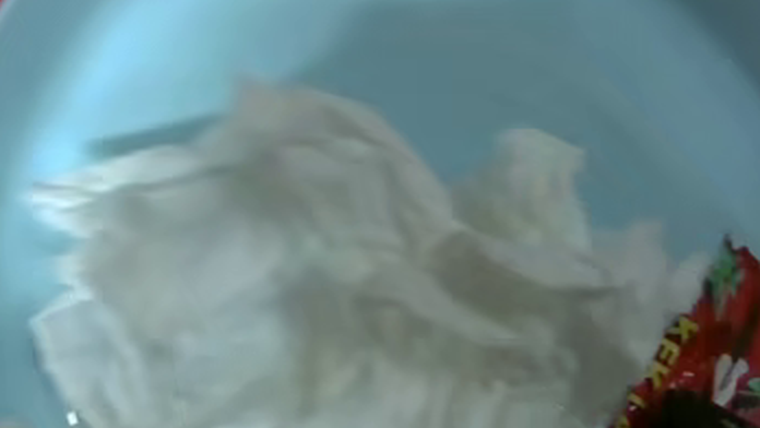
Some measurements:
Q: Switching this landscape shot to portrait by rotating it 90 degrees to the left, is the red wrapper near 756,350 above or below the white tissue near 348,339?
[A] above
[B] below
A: [A]
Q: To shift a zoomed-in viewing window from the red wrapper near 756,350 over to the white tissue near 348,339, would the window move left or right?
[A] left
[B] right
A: [A]
